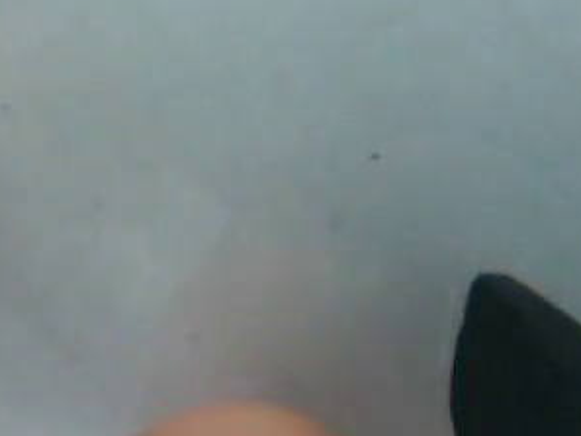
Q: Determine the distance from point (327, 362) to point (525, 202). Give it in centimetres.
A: 3.6 centimetres.
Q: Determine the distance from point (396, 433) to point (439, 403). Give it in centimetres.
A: 0.8 centimetres.
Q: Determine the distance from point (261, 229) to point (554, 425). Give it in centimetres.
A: 4.7 centimetres.
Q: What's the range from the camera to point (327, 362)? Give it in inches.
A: 5.6 inches.
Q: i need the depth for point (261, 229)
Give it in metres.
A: 0.136 metres.
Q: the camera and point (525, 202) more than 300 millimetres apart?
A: No.
